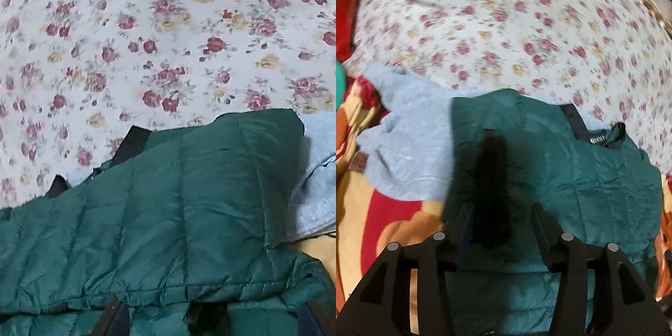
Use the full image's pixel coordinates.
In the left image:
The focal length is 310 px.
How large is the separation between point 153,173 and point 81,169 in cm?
25.3

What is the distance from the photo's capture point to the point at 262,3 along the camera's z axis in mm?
391

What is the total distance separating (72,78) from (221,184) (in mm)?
381

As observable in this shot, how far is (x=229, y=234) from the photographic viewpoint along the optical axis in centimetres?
15.8

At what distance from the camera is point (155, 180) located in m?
0.23

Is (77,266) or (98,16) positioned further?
(98,16)

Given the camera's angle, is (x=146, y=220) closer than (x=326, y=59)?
Yes

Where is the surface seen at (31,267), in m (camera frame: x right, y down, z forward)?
(-0.105, 0.070, 0.212)

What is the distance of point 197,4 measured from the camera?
41.1 cm

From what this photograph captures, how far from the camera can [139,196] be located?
0.23 metres

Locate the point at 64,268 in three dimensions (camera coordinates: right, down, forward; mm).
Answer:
(-72, 65, 196)

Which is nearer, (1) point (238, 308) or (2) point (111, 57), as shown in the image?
(1) point (238, 308)

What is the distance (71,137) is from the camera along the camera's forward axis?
18.75 inches

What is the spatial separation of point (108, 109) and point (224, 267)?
14.13 inches

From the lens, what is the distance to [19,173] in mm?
522

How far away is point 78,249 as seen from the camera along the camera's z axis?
0.21m

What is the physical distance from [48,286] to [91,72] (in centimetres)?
36.1
